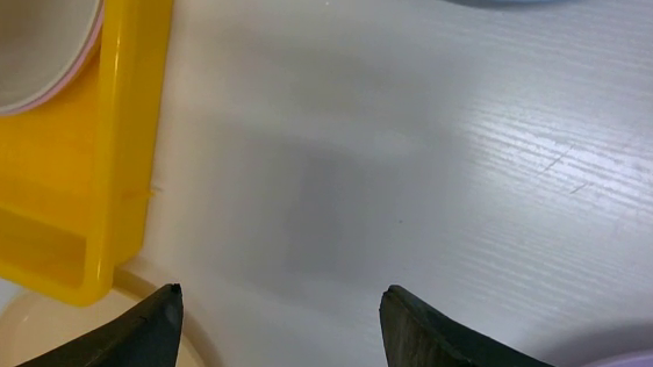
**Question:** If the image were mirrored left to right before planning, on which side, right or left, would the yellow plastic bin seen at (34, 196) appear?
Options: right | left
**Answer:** right

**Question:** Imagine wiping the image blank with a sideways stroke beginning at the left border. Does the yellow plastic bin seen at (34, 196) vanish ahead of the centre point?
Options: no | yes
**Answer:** yes

